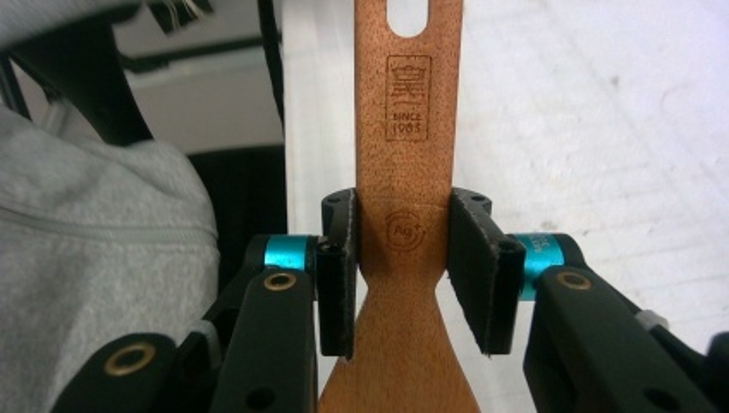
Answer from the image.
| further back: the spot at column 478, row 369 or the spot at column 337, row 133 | The spot at column 337, row 133. |
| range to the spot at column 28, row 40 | 0.327m. |
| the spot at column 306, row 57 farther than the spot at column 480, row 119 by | 0.060m. |
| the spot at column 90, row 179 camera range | 0.302m. |
